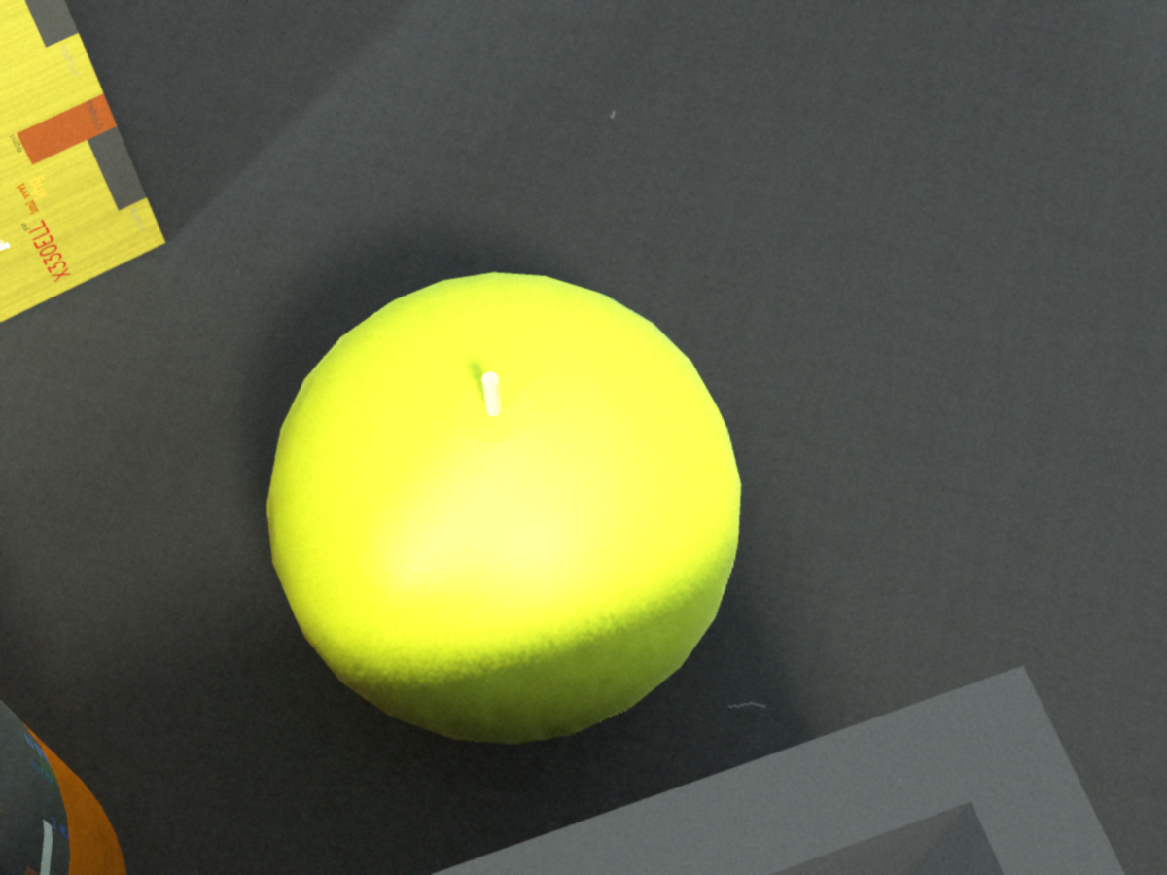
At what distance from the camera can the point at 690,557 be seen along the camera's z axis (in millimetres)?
286

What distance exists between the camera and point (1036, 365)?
1.206ft

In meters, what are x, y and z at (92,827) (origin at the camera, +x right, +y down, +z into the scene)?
(-0.086, 0.069, 0.305)

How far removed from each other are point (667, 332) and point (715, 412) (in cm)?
7.3

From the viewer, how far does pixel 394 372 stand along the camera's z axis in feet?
0.929

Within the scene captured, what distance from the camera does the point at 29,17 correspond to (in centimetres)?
30.9

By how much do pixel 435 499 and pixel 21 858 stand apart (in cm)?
8.2

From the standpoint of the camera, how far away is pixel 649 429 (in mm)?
282

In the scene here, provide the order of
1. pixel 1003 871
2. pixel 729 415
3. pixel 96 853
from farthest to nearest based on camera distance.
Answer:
1. pixel 729 415
2. pixel 96 853
3. pixel 1003 871

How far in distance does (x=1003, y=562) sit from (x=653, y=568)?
10.0cm

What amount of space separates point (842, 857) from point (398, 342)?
120 mm

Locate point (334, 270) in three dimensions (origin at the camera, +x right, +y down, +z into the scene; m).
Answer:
(-0.054, -0.036, 0.379)

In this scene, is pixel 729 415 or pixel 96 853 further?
pixel 729 415

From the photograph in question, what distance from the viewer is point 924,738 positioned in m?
0.209

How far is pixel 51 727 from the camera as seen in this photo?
0.334 m

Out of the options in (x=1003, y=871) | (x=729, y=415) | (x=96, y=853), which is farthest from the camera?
(x=729, y=415)

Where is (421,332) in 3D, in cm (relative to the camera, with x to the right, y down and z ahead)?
(-2.7, -1.7, 28.8)

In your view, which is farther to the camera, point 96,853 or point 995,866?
point 96,853

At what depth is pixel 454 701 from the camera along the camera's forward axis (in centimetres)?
28.4

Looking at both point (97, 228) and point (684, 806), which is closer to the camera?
point (684, 806)

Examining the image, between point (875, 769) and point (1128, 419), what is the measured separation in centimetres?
17.8

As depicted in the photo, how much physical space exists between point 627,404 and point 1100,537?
0.397 feet

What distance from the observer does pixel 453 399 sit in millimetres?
278
